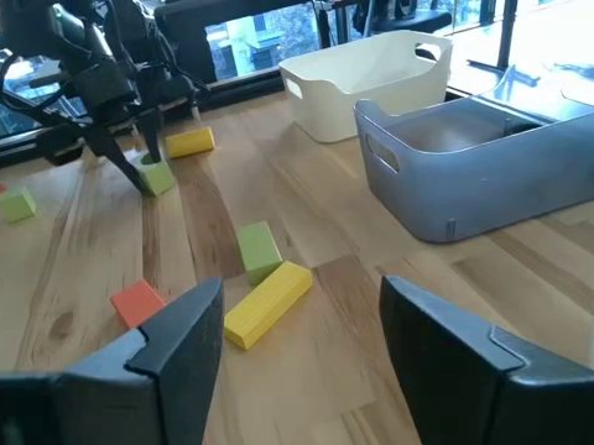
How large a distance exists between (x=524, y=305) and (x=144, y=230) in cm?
33.4

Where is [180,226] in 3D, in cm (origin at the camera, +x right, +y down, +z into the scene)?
(-11.9, 0.4, 39.8)

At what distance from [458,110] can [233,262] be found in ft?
0.887

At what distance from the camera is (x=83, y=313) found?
31.1 cm

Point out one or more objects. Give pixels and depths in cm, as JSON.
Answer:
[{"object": "yellow block", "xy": [189, 141], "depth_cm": 53.9}]

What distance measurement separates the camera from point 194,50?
105.6cm

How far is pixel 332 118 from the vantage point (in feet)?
1.572

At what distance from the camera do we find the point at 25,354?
0.925 ft

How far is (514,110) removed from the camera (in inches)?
17.18

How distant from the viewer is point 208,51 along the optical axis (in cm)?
107.1

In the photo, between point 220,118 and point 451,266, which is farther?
point 220,118

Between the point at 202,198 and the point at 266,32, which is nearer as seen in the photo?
the point at 202,198

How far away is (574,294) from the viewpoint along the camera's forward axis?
265 mm

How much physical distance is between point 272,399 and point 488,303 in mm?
151

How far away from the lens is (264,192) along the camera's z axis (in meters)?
0.431

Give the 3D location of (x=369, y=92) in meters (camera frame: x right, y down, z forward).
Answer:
(0.079, -0.144, 0.448)

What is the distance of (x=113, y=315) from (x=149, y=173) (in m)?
0.202
